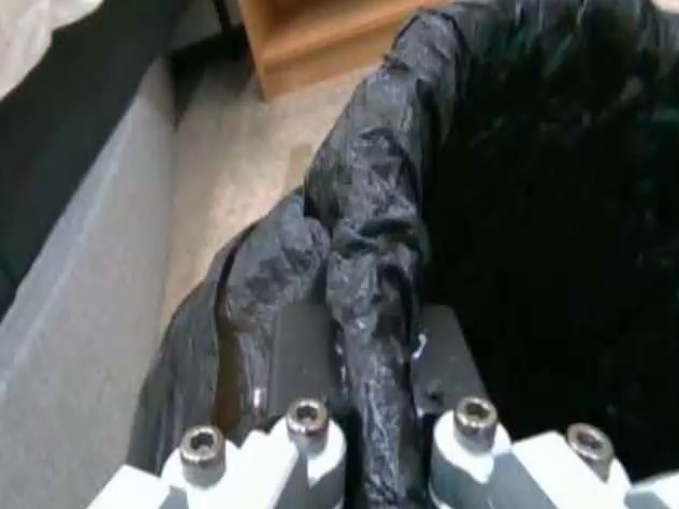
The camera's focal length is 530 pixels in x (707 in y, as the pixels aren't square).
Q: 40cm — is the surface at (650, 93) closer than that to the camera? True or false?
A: true
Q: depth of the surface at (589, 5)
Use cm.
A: Around 17.2cm.
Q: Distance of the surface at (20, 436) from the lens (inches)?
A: The depth is 16.3in.
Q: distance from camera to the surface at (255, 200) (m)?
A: 0.860m or so.
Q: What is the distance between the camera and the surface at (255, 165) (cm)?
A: The surface at (255, 165) sits about 93.2cm away.
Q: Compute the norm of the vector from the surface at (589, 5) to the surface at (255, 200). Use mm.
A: 721mm
